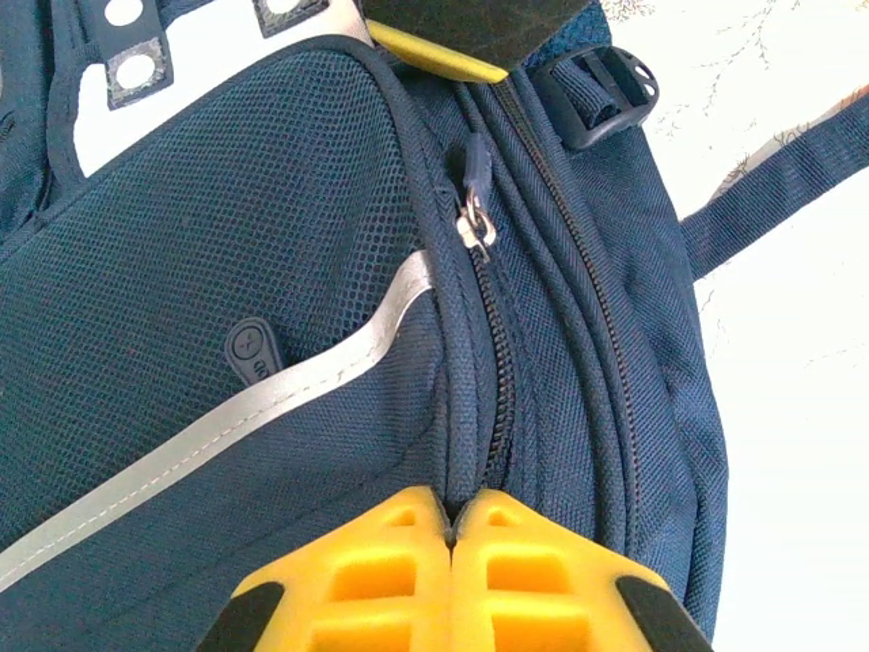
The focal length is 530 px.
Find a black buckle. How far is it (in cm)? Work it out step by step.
Position in the image: (622, 75)
Opposite edges: (580, 51), (617, 131)
Size in pixels = √((617 − 580)² + (131 − 51)²) = 88 px
Real size ≈ 2.8 cm
Depth = focal length × real size / size in pixels = 530 × 2.8 / 88 = 16.9 cm
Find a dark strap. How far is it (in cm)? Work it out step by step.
Position in the image: (831, 150)
Opposite edges: (764, 162), (796, 209)
Size in pixels = √((796 − 764)² + (209 − 162)²) = 57 px
Real size ≈ 2.3 cm
Depth = focal length × real size / size in pixels = 530 × 2.3 / 57 = 21.4 cm
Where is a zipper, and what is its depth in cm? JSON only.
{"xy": [475, 227], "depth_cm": 12.1}
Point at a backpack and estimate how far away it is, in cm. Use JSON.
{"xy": [370, 277], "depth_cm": 12.0}
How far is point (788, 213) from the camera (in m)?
0.210
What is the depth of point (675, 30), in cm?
23.4
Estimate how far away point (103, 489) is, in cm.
13.8
